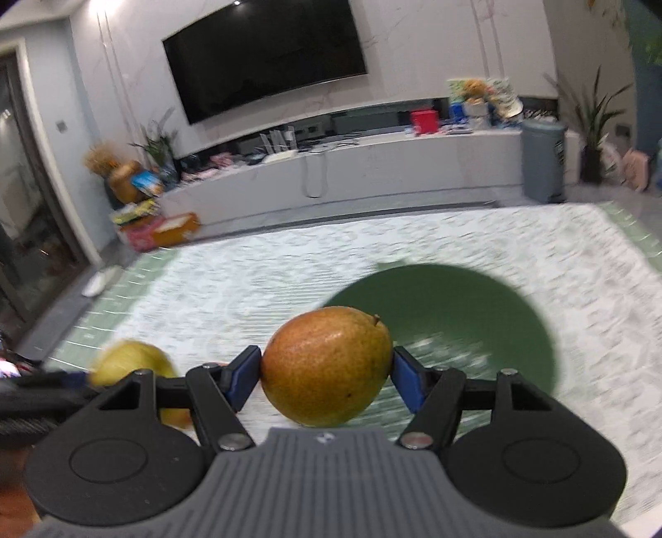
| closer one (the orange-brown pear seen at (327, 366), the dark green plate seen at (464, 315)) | orange-brown pear |
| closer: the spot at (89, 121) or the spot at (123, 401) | spot at (123, 401) |
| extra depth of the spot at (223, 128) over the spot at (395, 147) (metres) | 0.35 |
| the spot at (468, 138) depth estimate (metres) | 1.41 |
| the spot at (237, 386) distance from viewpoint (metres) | 0.10 |
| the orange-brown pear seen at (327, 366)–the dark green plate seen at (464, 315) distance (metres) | 0.21 |
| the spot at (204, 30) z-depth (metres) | 1.37 |
